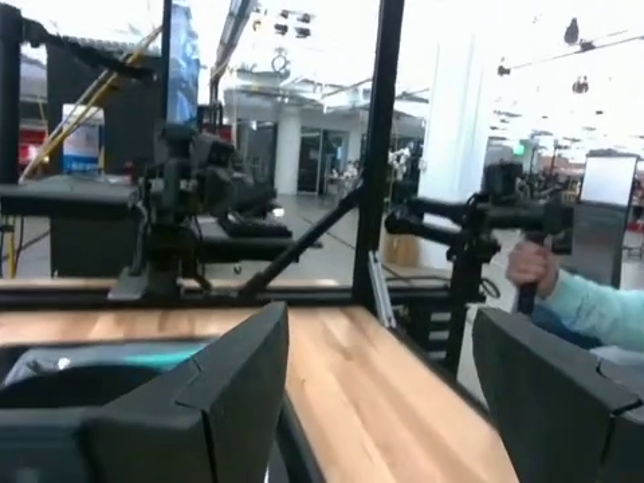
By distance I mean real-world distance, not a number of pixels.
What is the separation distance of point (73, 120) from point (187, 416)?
1481mm

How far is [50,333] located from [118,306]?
0.403 feet

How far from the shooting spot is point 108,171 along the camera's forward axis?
1.421 meters

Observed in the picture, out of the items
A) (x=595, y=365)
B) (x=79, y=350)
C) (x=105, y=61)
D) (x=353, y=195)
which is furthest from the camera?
(x=105, y=61)

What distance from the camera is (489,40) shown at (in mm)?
3169

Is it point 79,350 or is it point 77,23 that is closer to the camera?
point 79,350

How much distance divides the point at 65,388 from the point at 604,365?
39.5cm

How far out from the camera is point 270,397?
87mm

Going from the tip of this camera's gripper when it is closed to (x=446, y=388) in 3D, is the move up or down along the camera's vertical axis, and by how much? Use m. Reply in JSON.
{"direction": "down", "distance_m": 0.146}

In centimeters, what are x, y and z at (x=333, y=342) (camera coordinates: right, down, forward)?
(1.6, 13.4, 57.3)

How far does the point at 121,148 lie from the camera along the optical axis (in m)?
1.412

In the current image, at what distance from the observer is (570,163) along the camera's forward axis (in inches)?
177.53

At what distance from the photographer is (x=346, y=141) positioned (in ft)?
14.931

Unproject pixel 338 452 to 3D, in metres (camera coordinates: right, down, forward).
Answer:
(0.015, 0.181, 0.367)

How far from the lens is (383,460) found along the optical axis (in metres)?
0.362

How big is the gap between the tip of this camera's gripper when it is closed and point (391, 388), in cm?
39.8

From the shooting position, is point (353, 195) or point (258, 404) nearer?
point (258, 404)

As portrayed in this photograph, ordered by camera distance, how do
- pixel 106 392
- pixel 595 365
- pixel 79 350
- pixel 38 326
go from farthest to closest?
pixel 38 326 → pixel 79 350 → pixel 106 392 → pixel 595 365

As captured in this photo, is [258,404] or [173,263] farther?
[173,263]

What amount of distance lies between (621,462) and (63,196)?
1186mm

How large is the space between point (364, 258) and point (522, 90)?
439.2 cm

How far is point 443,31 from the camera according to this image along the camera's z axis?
127.35 inches

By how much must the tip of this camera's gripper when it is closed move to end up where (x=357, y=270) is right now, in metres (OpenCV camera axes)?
(0.049, 0.032, 0.666)

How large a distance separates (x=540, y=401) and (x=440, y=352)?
0.872 meters

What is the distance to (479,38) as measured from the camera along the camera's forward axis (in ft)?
10.291

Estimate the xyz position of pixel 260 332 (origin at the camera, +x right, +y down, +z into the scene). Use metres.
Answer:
(-0.012, 0.018, 0.087)

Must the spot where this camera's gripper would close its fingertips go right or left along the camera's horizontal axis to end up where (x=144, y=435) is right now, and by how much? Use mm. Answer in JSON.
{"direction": "left", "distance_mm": 33}
